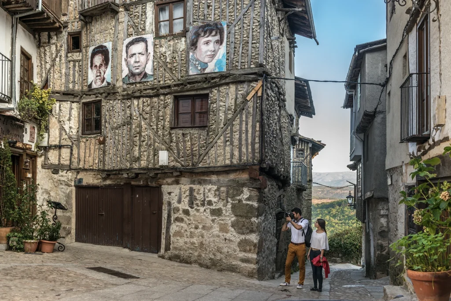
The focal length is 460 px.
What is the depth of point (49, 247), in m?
10.391
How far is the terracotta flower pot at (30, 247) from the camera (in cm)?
1013.3
